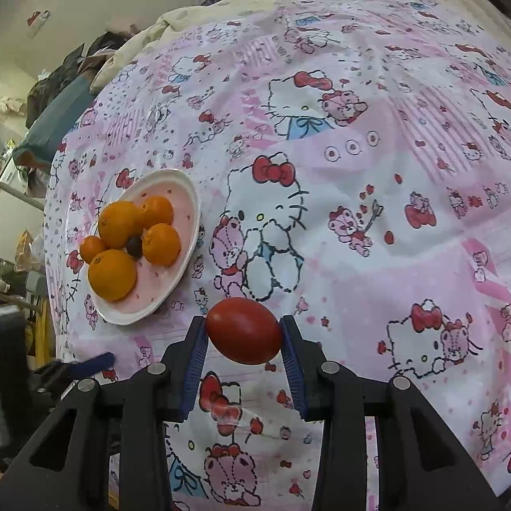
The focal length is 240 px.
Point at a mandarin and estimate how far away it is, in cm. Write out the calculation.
Position in the image: (160, 243)
Edges: (153, 263), (170, 225)
Size in the image = √((170 − 153)² + (263 − 225)²) = 42 px
True size ≈ 4.3 cm
Distance = focal length × true size / size in the image = 240 × 4.3 / 42 = 24.6 cm
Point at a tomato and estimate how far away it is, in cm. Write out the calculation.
Position in the image: (241, 327)
Edges: (213, 307), (275, 355)
Size in the image = √((275 − 213)² + (355 − 307)²) = 78 px
True size ≈ 3.8 cm
Distance = focal length × true size / size in the image = 240 × 3.8 / 78 = 11.7 cm
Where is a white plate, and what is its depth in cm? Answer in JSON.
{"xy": [107, 309], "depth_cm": 25.4}
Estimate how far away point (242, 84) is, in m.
0.304
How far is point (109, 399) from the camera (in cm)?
6.3
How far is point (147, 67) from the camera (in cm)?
47.2
